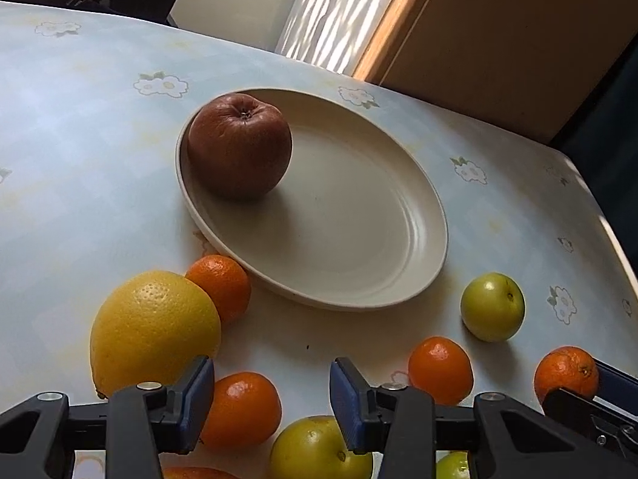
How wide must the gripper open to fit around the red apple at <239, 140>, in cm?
approx. 6.3cm
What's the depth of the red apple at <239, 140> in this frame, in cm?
approx. 25.2cm
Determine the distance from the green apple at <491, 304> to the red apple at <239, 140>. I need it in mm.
approx. 192mm
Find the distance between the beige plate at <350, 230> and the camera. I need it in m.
approx. 0.313m
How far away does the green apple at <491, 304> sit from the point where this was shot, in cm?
approx. 27.5cm
